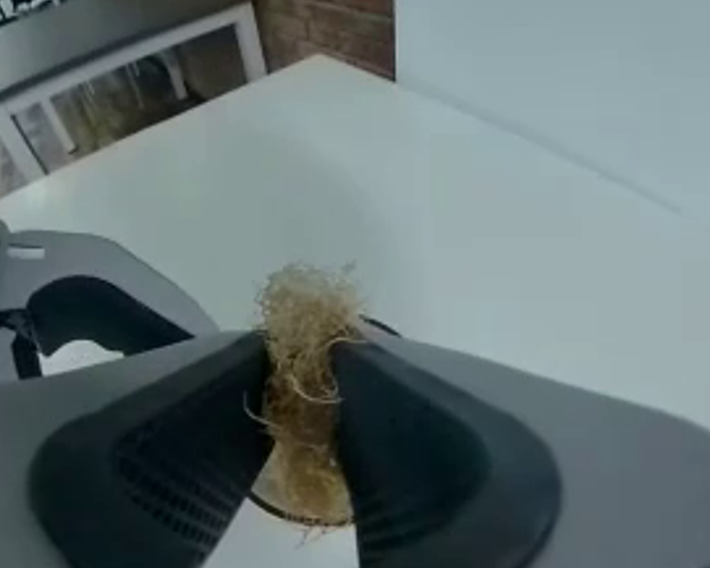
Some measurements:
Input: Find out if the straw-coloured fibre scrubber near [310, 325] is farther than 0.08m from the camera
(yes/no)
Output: Yes.
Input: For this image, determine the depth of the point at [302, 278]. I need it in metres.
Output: 0.118m.
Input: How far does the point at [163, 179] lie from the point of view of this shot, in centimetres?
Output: 37.1cm.
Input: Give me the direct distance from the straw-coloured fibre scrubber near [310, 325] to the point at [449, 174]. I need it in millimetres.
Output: 284mm.
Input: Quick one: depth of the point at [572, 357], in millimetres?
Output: 258mm.
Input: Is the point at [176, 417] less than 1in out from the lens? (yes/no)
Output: No.
